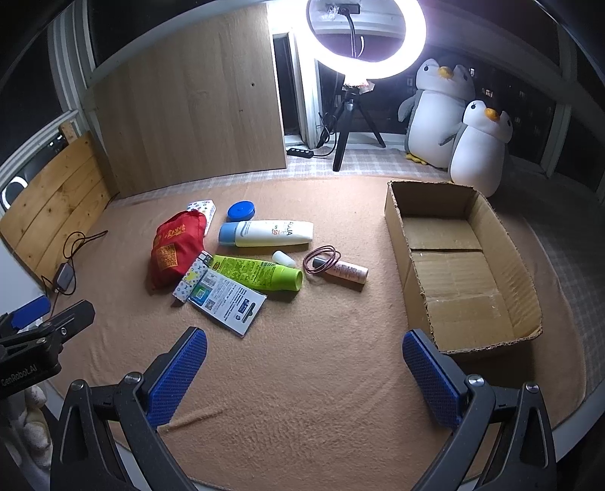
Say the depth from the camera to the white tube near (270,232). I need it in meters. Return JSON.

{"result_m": 0.332}

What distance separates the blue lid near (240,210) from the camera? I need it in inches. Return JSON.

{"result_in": 15.6}

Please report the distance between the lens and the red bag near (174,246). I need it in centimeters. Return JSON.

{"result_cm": 30.8}

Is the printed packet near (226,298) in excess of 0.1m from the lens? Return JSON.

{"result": true}

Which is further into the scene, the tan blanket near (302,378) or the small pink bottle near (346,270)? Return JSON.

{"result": "small pink bottle"}

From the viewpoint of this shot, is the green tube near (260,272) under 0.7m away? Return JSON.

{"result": true}

